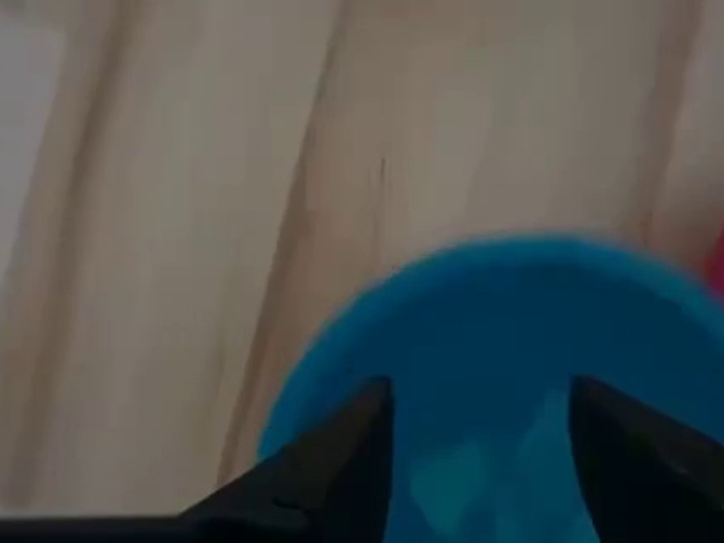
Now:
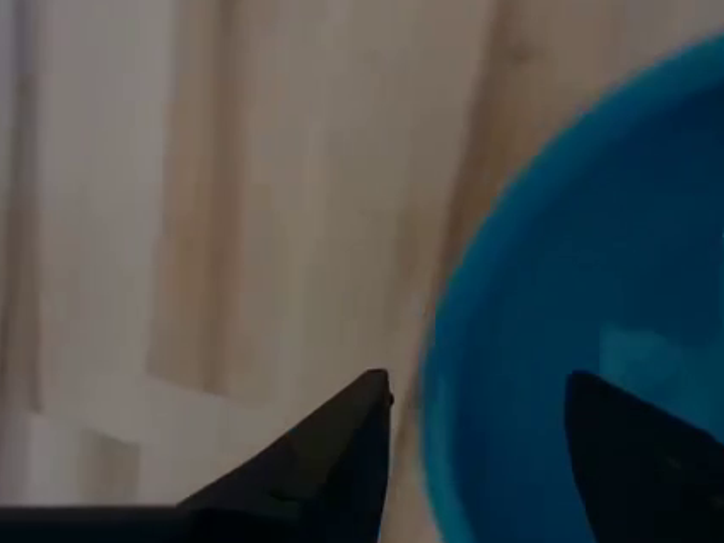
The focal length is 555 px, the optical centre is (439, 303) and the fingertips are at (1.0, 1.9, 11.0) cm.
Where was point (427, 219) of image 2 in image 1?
[234, 354]
